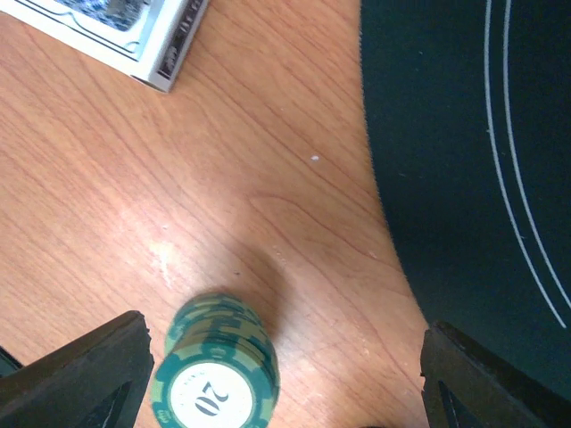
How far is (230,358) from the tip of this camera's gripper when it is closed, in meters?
0.026

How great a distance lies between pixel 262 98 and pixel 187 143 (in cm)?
3.4

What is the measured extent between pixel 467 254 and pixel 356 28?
0.097m

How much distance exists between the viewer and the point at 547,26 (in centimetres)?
12.4

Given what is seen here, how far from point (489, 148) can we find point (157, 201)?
131 millimetres

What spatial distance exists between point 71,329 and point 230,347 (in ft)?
0.283

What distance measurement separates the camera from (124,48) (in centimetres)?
11.3

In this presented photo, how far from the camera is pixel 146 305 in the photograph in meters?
0.147

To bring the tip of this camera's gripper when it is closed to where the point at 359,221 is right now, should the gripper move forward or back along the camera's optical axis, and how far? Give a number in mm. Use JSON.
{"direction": "forward", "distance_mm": 44}

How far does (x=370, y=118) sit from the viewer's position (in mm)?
132

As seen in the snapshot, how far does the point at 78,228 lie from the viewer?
14.4cm

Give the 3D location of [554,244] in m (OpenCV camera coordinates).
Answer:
(0.105, 0.012, 0.135)

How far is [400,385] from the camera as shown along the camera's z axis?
0.485ft

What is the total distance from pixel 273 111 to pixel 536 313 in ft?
0.434

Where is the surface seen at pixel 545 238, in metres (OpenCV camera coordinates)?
(0.101, 0.010, 0.135)

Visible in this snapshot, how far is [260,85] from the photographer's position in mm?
134

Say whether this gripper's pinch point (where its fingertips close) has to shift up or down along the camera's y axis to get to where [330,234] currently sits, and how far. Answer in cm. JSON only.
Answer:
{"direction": "up", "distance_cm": 2.6}

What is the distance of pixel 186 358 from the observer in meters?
0.110

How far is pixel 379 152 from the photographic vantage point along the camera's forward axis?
0.134 m

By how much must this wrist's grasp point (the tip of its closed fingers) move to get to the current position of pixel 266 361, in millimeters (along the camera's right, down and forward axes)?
(-8, 15, 19)

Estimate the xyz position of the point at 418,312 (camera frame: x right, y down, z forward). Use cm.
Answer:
(5.5, 4.1, 14.3)

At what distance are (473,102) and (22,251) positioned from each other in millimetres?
191
